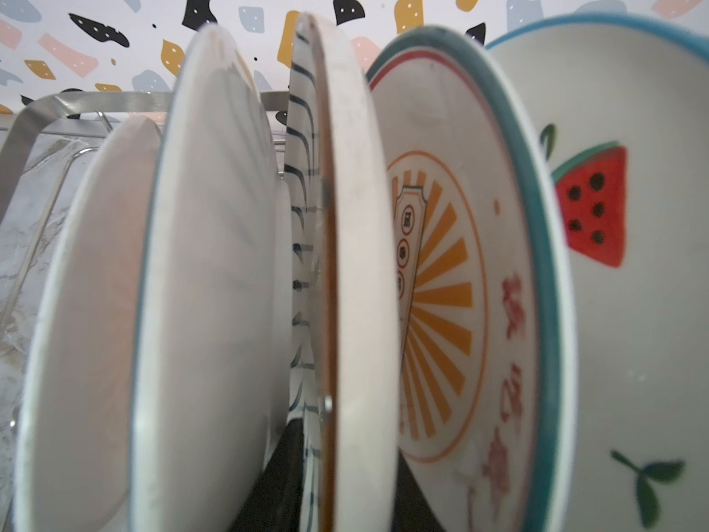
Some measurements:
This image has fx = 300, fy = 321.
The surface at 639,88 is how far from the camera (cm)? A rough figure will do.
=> The camera is 8 cm from the surface at 639,88.
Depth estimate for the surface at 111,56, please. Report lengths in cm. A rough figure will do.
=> The camera is 27 cm from the surface at 111,56.
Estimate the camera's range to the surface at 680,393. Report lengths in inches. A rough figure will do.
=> 3 in, roughly.
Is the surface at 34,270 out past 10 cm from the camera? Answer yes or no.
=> Yes.
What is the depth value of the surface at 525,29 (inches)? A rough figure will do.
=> Roughly 4 in from the viewpoint.
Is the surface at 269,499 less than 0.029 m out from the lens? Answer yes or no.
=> No.
